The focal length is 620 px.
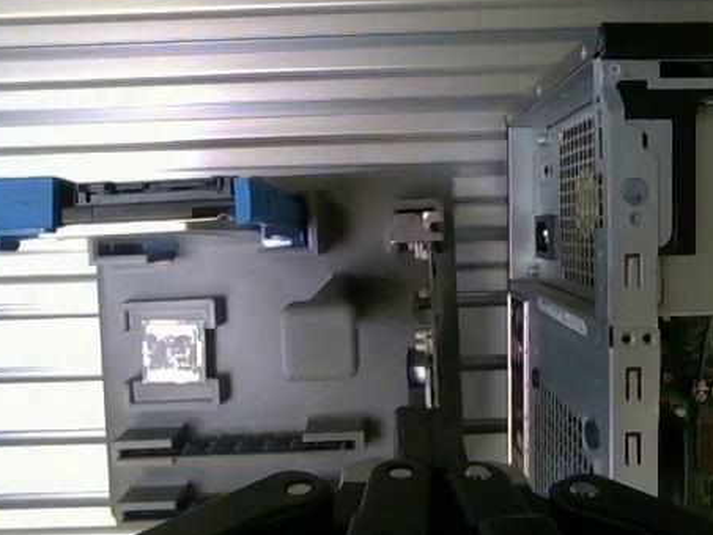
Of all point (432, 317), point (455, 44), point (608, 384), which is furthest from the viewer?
point (455, 44)

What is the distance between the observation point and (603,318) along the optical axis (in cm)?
20.9

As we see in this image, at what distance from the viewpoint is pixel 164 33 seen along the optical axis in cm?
37.6

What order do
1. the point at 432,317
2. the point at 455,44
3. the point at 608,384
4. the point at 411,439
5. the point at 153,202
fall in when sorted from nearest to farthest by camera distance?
1. the point at 411,439
2. the point at 608,384
3. the point at 153,202
4. the point at 432,317
5. the point at 455,44

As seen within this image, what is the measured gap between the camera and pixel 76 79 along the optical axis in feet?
1.249

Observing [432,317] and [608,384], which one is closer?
[608,384]

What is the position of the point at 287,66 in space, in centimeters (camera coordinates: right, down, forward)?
(-4.2, -12.2, 37.4)

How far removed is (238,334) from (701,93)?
0.275m

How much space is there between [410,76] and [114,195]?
0.673 ft

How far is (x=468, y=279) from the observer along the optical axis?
37.7 centimetres

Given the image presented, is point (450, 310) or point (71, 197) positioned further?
point (450, 310)

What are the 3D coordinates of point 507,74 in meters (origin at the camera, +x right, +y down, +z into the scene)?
(0.091, -0.117, 0.367)

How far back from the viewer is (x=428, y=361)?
1.009 feet

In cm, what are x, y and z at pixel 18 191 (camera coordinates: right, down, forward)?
(-12.1, -2.7, 22.5)

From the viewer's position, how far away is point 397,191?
37.1 cm

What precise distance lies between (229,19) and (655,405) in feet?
1.030

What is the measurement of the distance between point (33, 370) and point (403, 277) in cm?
23.6

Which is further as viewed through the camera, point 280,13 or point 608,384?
point 280,13

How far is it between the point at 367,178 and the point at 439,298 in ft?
0.275

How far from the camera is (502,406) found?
38.1 centimetres

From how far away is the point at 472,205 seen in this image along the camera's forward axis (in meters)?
0.374

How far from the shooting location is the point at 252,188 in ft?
0.711

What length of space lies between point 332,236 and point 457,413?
0.131m
